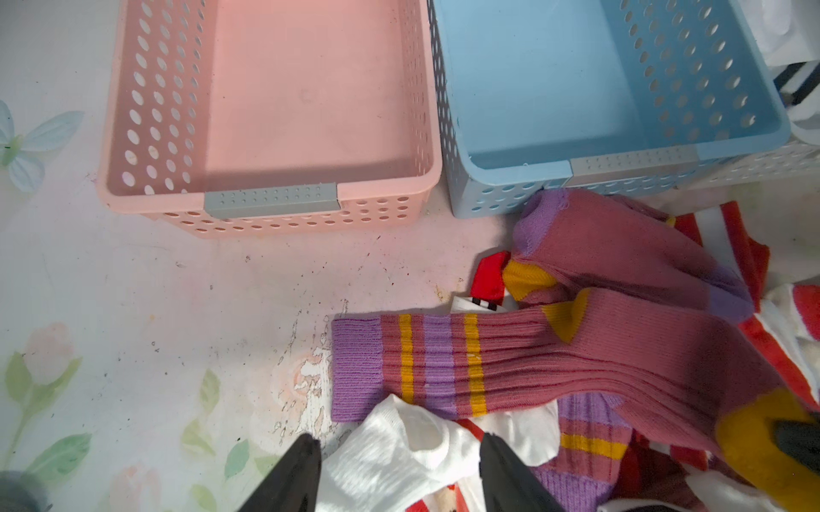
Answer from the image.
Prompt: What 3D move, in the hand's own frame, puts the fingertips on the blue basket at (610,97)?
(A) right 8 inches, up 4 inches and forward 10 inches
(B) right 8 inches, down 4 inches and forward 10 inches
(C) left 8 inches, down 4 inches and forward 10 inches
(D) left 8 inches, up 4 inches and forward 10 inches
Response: A

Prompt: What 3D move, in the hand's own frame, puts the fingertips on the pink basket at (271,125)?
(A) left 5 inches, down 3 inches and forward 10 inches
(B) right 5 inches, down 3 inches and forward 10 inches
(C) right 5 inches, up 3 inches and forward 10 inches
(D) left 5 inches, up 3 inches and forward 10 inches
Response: D

